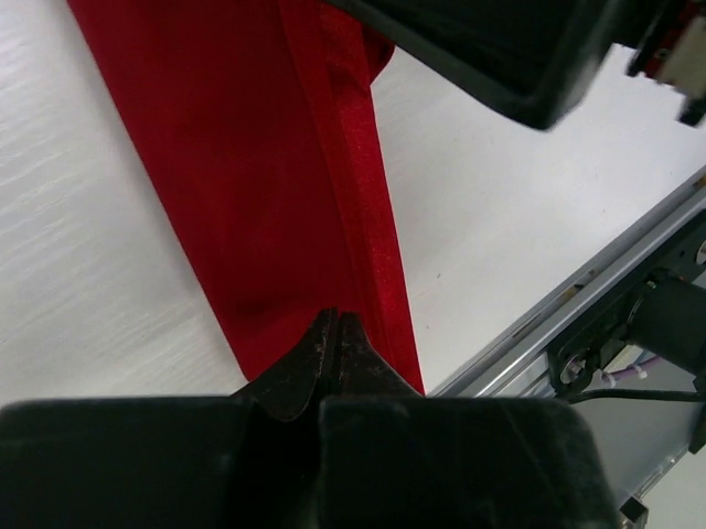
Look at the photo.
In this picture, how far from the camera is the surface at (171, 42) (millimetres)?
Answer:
Approx. 118 mm.
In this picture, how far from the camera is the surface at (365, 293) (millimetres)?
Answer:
Approx. 184 mm.
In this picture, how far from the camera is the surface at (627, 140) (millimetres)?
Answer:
Approx. 266 mm.
